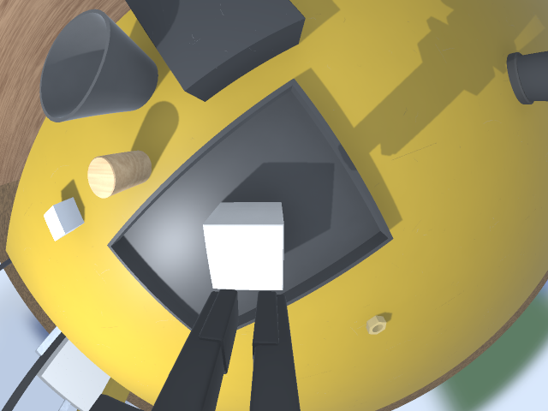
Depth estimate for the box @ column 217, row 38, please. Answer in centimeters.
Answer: 11.8 cm
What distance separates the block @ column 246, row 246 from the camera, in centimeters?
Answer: 15.3 cm
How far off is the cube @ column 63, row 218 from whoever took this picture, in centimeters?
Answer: 18.0 cm
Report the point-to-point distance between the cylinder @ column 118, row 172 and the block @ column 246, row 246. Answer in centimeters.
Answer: 11.9 cm
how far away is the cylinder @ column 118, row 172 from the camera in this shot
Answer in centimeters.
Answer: 14.2 cm
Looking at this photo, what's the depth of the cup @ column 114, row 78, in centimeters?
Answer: 10.3 cm
